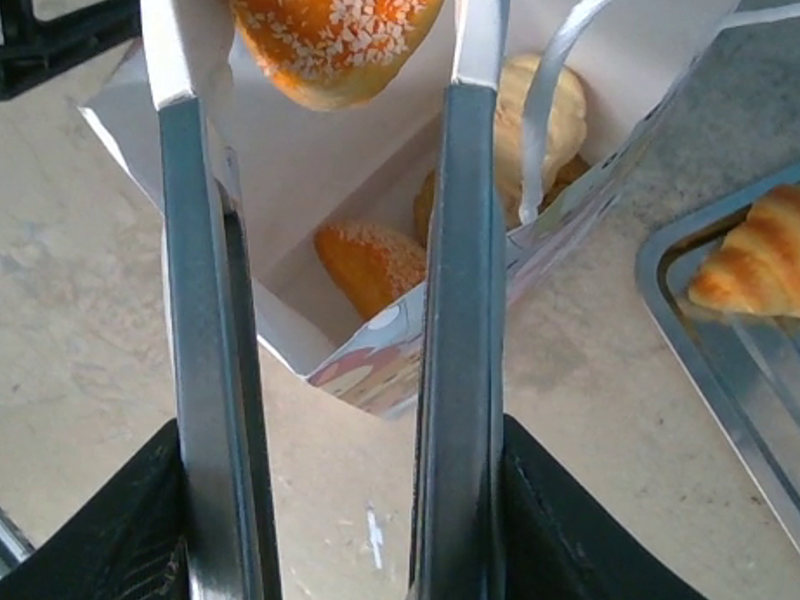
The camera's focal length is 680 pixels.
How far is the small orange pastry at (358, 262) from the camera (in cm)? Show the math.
Real size ≈ 5.0 cm
Endpoints: (334, 280), (399, 234)
Apparent size = √((399 - 334)² + (280 - 234)²) = 80 px
Depth = focal length × real size / apparent size = 680 × 5.0 / 80 = 42.5 cm
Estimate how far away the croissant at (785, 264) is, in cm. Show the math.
Real size ≈ 7.7 cm
Endpoints: (785, 186), (785, 318)
Apparent size = 318 - 186 = 132 px
Depth = focal length × real size / apparent size = 680 × 7.7 / 132 = 39.7 cm
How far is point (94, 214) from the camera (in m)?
0.500
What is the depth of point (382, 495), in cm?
41.1
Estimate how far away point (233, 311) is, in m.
0.088
